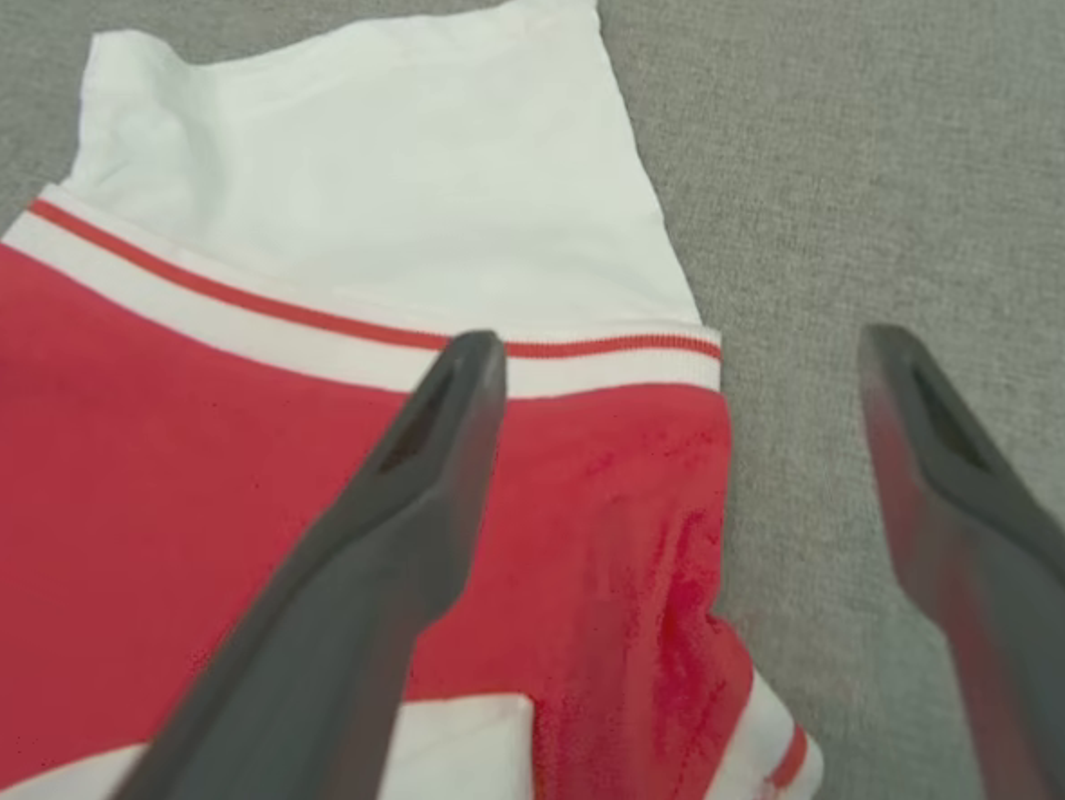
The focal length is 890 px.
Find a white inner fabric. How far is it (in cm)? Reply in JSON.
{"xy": [396, 163], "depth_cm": 21.3}
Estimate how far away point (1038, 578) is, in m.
0.07
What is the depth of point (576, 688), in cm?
15.7
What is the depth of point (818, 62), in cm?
22.5
